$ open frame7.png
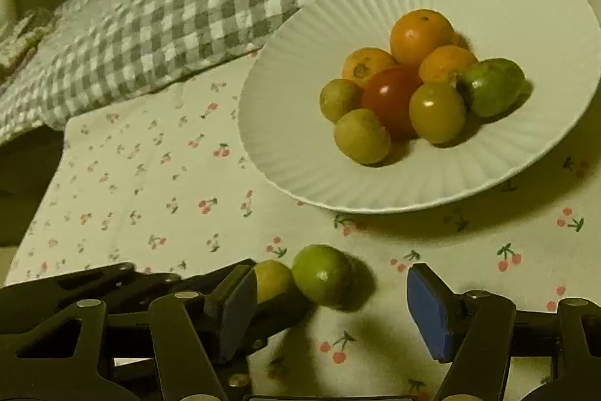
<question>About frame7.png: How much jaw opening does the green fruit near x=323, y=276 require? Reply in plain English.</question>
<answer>Approximately 0.028 m.</answer>
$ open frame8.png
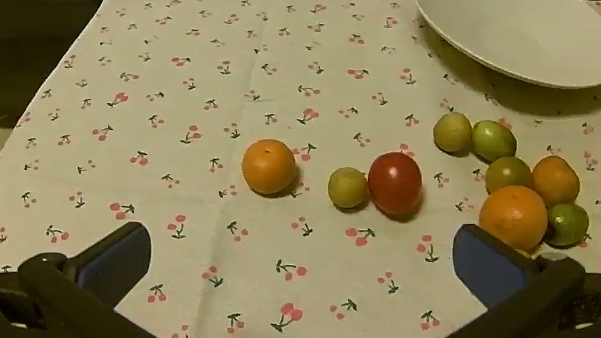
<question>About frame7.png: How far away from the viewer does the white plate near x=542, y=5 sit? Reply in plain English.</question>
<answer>The white plate near x=542, y=5 sits about 0.229 m away.</answer>
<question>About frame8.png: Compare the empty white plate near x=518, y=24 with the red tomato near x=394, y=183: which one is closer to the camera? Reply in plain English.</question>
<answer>That would be the red tomato.</answer>
